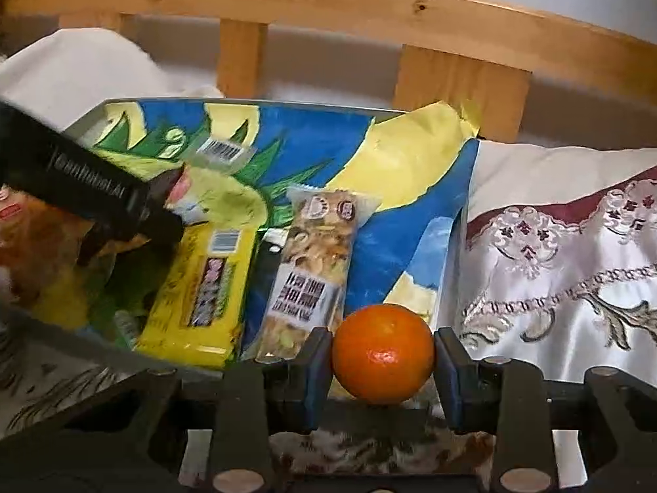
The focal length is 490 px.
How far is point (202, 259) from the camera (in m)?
0.26
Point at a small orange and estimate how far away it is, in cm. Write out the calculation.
Location: (382, 345)
Endpoints: (383, 304), (383, 404)
Apparent size = 404 - 304 = 100 px
Physical size ~ 2.8 cm
Distance = focal length * physical size / apparent size = 490 * 2.8 / 100 = 13.7 cm
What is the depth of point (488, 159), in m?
0.36
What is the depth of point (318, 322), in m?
0.22
